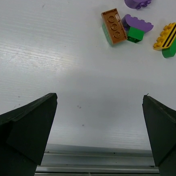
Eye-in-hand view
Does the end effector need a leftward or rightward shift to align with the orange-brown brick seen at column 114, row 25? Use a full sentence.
Relative to my fingers, the orange-brown brick seen at column 114, row 25 is on my right.

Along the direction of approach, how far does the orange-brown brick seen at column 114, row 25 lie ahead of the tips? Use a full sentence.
Along the tool axis, the orange-brown brick seen at column 114, row 25 sits beyond the tool tip by 19.9 cm.

